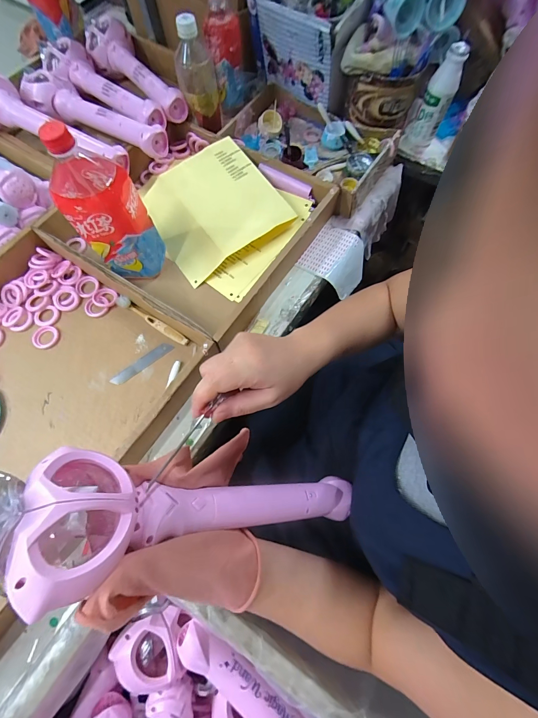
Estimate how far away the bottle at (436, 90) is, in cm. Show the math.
Endpoints: (464, 41), (410, 153)
Actual size ~ 22.8 cm
Size in the image = sqrt((464 - 410)**2 + (153 - 41)**2) = 124 px
Focal length ~ 310 px
Depth = focal length * actual size / size in the image = 310 * 22.8 / 124 = 57.0 cm
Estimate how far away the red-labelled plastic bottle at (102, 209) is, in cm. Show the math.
Endpoints: (41, 127), (160, 272)
Actual size ~ 25.7 cm
Size in the image = sqrt((160 - 41)**2 + (272 - 127)**2) = 188 px
Depth = focal length * actual size / size in the image = 310 * 25.7 / 188 = 42.4 cm
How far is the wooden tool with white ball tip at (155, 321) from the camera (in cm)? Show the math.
Endpoints: (117, 298), (189, 344)
Actual size ~ 13.3 cm
Size in the image = sqrt((189 - 117)**2 + (344 - 298)**2) = 85 px
Depth = focal length * actual size / size in the image = 310 * 13.3 / 85 = 48.5 cm
